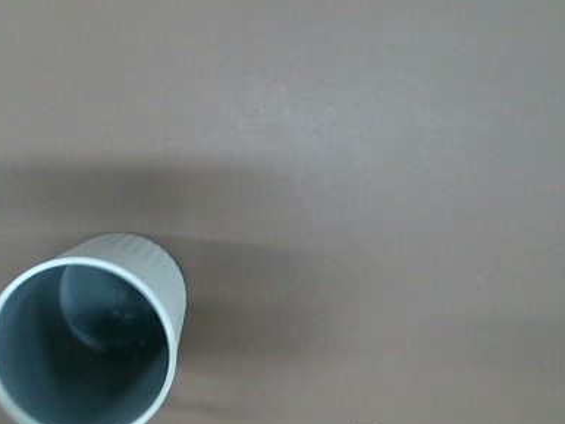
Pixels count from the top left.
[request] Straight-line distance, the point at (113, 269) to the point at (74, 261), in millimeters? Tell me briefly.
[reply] roughly 17 millimeters
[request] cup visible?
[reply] yes
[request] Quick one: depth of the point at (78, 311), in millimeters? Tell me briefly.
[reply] 317 millimeters, roughly.
